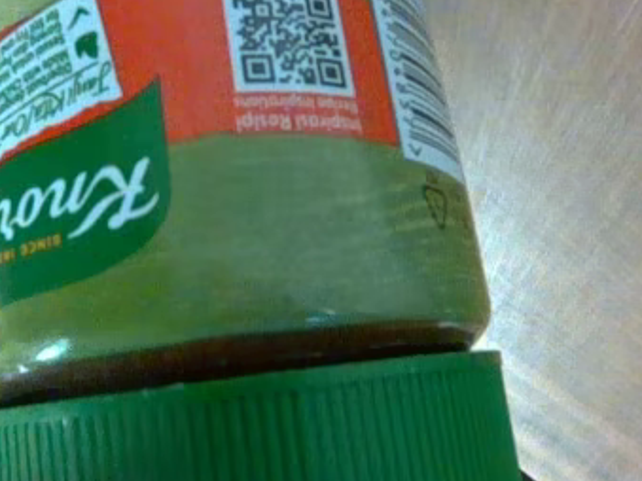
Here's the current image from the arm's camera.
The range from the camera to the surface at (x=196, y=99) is 0.063 m.
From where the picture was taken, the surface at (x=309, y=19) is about 0.071 m away.
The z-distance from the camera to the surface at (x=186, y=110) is 0.062 m.
